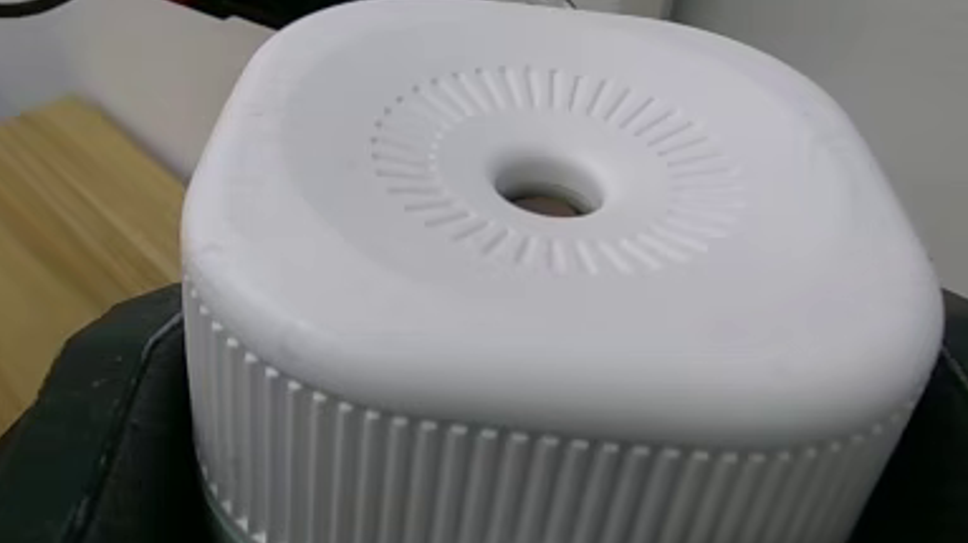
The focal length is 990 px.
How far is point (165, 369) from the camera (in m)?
0.078
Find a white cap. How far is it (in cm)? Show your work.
Location: (539, 468)
Edges: (189, 335), (904, 416)
Size in pixels = sqrt((904 - 189)^2 + (416 - 335)^2) = 720 px
Actual size: about 4.8 cm
Depth = focal length * actual size / size in pixels = 990 * 4.8 / 720 = 6.6 cm
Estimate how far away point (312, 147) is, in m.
0.074
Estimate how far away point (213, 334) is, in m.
0.065
